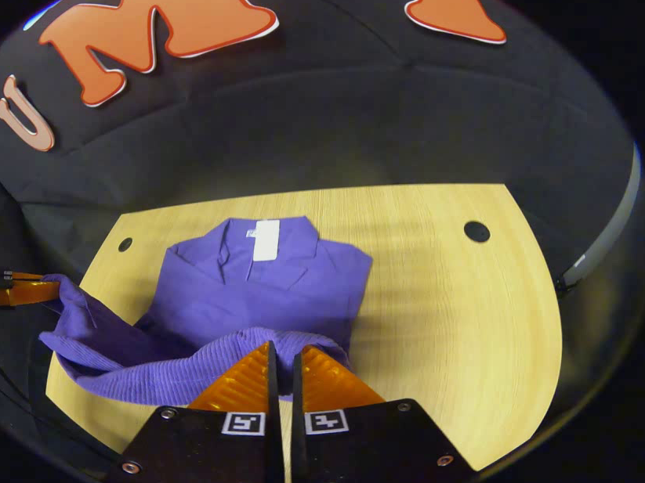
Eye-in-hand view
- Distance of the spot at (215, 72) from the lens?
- 24.5 centimeters
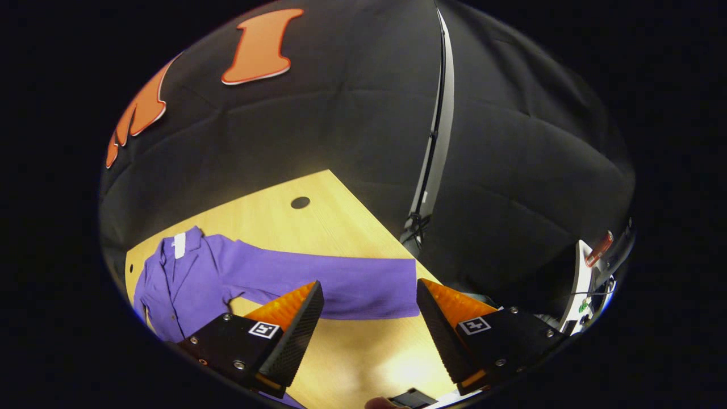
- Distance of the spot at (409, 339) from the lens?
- 20.0 centimeters
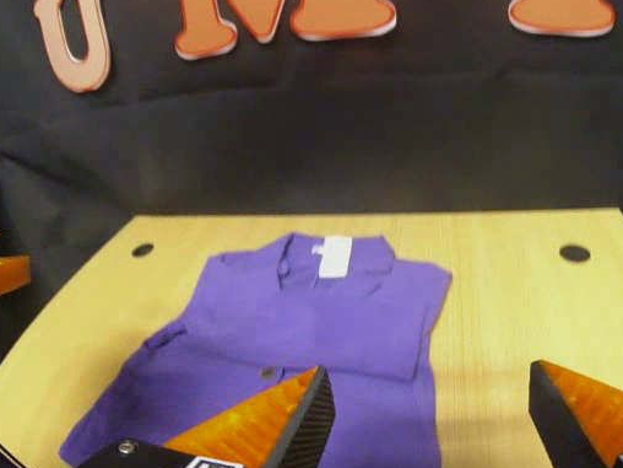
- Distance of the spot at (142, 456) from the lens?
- 8.3 centimeters
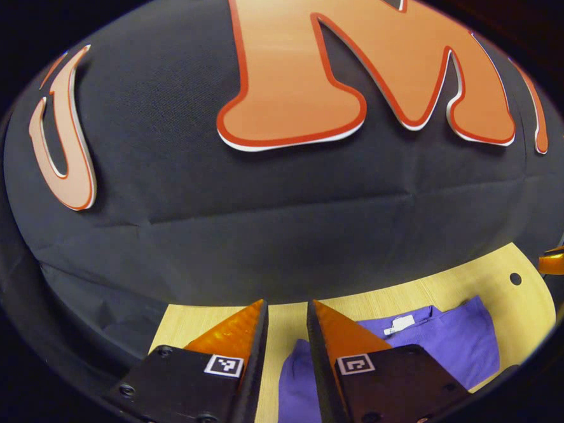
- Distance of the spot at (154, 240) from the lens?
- 25.5 centimeters
